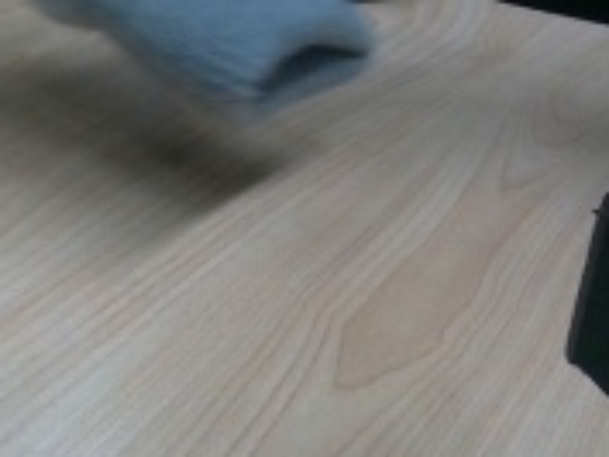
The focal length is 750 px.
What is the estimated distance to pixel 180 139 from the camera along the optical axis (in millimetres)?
288

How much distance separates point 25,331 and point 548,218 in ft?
0.587

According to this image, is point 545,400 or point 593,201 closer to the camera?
point 545,400

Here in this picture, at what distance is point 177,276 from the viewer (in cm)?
21.6

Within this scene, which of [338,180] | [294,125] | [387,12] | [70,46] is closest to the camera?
[338,180]

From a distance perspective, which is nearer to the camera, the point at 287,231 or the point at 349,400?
the point at 349,400

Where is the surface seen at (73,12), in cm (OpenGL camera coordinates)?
(-7.2, 6.8, -22.3)

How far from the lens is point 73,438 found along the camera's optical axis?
0.161 m

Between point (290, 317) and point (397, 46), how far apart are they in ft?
0.794

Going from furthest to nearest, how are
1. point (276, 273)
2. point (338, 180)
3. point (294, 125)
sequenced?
point (294, 125), point (338, 180), point (276, 273)

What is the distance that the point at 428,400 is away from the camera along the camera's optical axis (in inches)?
7.51

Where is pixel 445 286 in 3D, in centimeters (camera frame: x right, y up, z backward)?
(3.9, -1.7, -23.2)

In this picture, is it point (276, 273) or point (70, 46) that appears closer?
point (276, 273)

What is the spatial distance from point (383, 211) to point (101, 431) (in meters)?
0.133

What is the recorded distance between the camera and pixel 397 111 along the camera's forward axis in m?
0.338

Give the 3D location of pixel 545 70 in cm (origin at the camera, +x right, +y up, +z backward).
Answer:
(11.7, 8.0, -40.3)

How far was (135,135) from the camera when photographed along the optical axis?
285 millimetres

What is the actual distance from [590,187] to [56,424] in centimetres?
21.6

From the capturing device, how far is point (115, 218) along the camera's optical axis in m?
0.236

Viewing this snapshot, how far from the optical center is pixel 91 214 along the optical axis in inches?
9.25

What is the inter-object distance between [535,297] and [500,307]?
13 millimetres

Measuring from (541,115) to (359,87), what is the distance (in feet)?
0.258

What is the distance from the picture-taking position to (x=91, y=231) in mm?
228
